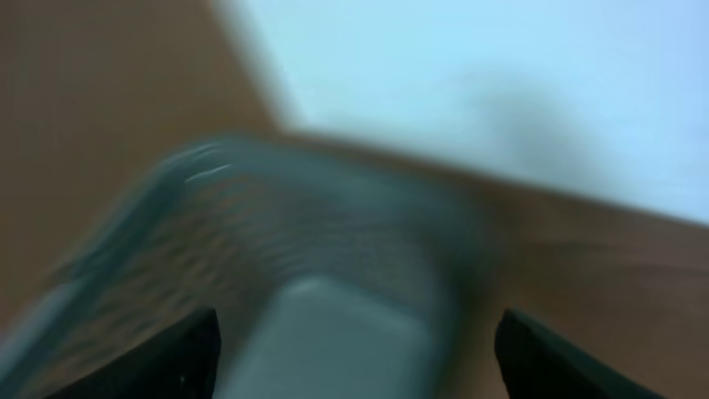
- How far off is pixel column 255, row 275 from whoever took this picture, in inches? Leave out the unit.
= 16.2
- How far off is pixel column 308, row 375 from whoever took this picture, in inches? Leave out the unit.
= 17.1
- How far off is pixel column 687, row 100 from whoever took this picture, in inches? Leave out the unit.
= 13.0
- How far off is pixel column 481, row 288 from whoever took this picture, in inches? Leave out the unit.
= 18.3
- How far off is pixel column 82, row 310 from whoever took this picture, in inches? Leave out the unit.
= 10.9
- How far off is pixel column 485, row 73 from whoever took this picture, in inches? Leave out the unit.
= 16.5
